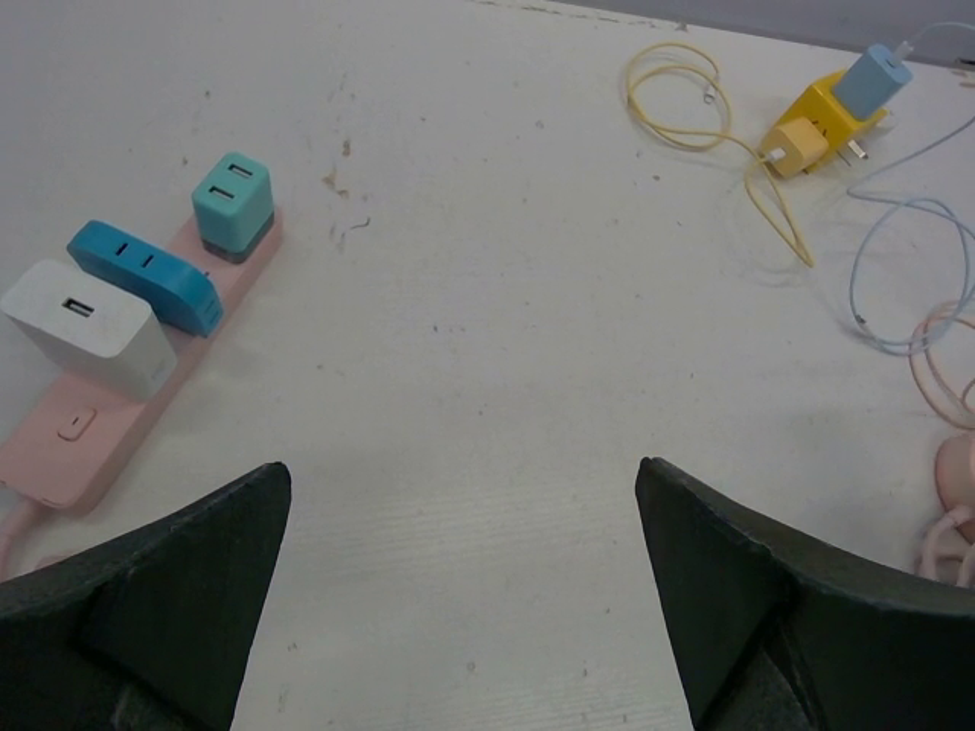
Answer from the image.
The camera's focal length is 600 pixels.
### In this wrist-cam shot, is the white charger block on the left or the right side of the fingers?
left

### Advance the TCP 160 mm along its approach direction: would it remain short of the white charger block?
no

